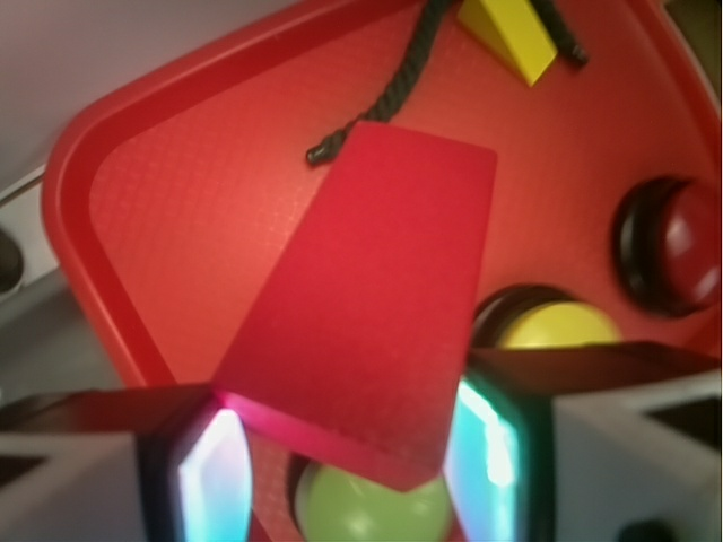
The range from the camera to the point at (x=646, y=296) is 20.5 centimetres.
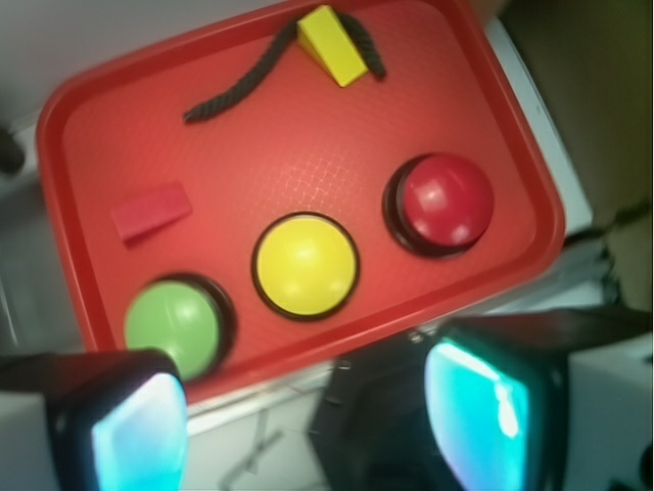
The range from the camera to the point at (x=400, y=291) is 28.3 centimetres.
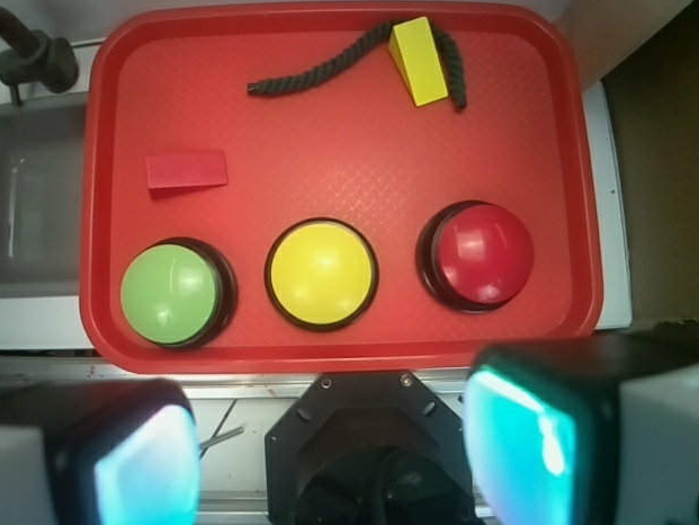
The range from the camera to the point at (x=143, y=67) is 30.7 centimetres.
